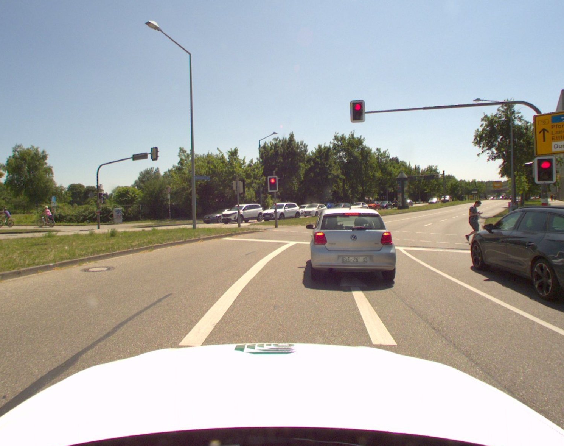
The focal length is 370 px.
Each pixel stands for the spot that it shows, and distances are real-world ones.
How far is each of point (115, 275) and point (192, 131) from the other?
41.3 ft

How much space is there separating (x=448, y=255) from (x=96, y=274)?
9504mm

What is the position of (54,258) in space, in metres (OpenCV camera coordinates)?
(-6.20, 0.94, 9.60)

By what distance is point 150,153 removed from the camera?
26.4 meters

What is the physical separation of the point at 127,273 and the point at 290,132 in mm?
43116

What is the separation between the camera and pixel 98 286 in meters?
6.99

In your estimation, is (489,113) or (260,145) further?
(260,145)

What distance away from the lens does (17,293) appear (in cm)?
644

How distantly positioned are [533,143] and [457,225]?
426 inches

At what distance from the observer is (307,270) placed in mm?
8476

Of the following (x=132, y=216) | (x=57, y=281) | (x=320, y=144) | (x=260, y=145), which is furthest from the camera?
(x=320, y=144)

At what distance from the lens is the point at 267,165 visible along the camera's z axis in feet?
156

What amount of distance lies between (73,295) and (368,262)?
211 inches

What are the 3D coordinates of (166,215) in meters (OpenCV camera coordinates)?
(-13.55, -0.92, 41.58)

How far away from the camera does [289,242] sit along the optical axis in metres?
15.0

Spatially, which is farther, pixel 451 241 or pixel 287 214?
pixel 287 214

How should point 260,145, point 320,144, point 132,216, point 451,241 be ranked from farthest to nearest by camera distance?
point 320,144 → point 260,145 → point 132,216 → point 451,241

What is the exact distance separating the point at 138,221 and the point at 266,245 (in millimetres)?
29438

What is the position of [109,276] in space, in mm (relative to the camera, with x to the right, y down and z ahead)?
(-3857, 1158, 7950)

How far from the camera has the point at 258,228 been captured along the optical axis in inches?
902

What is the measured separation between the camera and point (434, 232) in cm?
1926

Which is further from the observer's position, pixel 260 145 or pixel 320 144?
pixel 320 144

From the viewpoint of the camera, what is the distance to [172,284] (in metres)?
7.21
